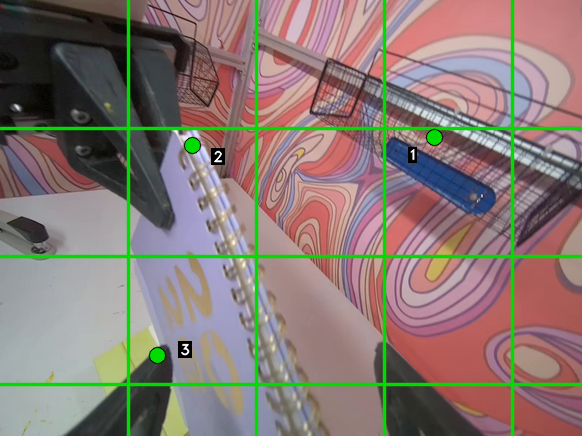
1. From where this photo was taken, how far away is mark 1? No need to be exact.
About 0.49 m from the camera.
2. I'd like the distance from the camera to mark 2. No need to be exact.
Maybe 0.10 m.
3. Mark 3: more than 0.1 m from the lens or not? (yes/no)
no
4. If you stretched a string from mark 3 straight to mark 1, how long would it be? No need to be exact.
Around 0.55 m, point to point.
